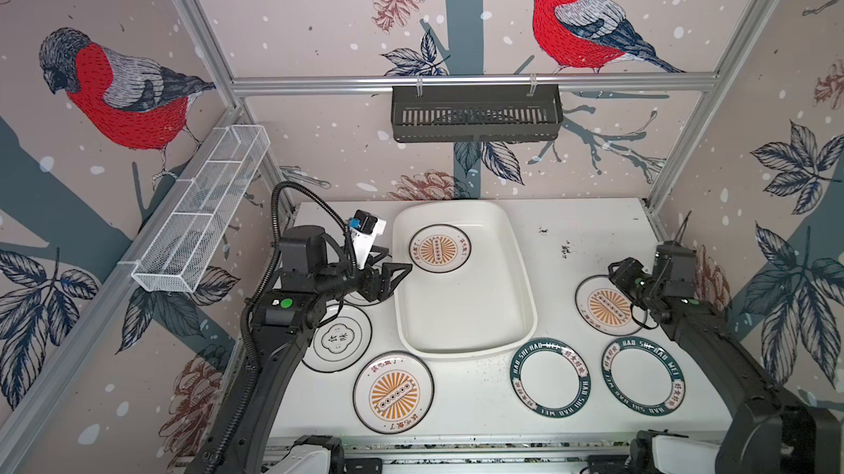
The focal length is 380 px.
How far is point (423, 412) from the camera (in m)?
0.818
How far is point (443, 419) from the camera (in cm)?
81.9
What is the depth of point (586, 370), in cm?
87.3
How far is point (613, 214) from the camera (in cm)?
121.1
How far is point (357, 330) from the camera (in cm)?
95.5
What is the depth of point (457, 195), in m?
1.254
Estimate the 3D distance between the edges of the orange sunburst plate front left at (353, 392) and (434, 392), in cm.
18.2
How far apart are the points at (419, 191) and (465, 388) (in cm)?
63.8
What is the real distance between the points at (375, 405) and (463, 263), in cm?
41.9
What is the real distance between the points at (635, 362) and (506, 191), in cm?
61.6
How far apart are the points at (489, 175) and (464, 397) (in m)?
0.663
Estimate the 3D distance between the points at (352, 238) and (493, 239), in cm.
57.6
